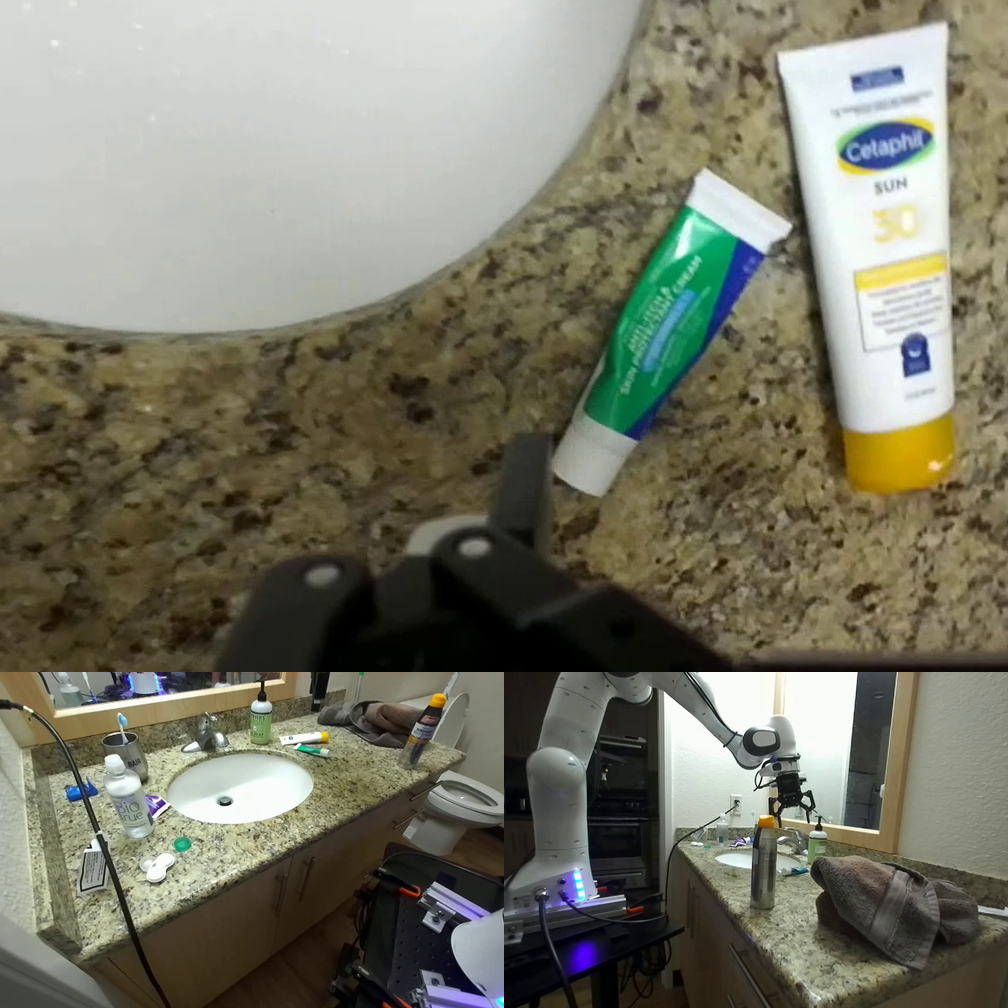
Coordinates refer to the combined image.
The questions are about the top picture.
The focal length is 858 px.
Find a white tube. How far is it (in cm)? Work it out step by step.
Pixel: (880, 257)
Edge pixels: (861, 39), (936, 482)
Size in pixels = sqrt((936 - 861)^2 + (482 - 39)^2) = 449 px
Actual size ≈ 15.9 cm
Depth = focal length * actual size / size in pixels = 858 * 15.9 / 449 = 30.4 cm
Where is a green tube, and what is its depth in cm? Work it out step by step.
Pixel: (669, 336)
Edge pixels: (563, 482), (748, 196)
Size in pixels = sqrt((748 - 563)^2 + (482 - 196)^2) = 341 px
Actual size ≈ 11.5 cm
Depth = focal length * actual size / size in pixels = 858 * 11.5 / 341 = 28.9 cm
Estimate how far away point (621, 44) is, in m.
0.275
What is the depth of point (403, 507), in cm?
31.1
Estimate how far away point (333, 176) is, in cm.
27.3
